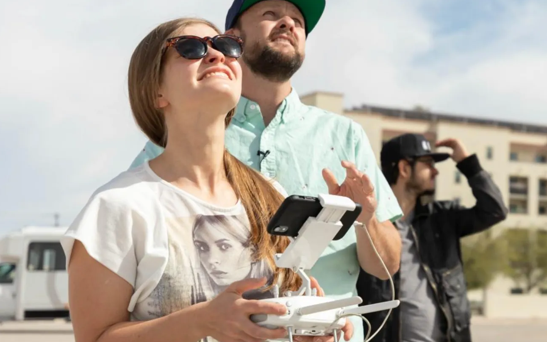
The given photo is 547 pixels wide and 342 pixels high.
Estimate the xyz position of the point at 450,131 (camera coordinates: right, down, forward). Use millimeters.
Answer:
(17409, -3927, 76364)

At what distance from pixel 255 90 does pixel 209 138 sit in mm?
1066

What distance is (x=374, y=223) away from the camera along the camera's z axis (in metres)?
2.87

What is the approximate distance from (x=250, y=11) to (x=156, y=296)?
1.74 m

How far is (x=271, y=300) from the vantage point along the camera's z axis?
5.69 ft

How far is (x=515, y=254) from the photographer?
71219 millimetres

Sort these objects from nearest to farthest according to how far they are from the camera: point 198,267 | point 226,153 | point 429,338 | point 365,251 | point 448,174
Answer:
point 198,267, point 226,153, point 365,251, point 429,338, point 448,174

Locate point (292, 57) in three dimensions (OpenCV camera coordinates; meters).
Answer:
(0.08, -0.48, 3.26)

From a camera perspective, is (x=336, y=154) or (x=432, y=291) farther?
(x=432, y=291)

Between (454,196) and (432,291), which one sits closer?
(432,291)

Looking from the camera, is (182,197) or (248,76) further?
(248,76)

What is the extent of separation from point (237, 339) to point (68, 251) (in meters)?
0.54

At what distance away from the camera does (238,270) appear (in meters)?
2.13

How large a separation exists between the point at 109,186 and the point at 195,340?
19.7 inches

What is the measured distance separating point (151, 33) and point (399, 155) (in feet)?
12.5

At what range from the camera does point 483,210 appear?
6070 millimetres

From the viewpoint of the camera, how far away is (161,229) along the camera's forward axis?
80.9 inches

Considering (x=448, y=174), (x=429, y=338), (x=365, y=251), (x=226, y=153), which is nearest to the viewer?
(x=226, y=153)

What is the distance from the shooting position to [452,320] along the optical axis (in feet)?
17.6

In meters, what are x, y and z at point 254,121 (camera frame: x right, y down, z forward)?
(-0.08, -0.21, 3.22)

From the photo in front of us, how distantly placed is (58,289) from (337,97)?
44.5 meters

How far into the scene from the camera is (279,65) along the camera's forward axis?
10.7ft

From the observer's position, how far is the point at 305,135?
10.4 ft
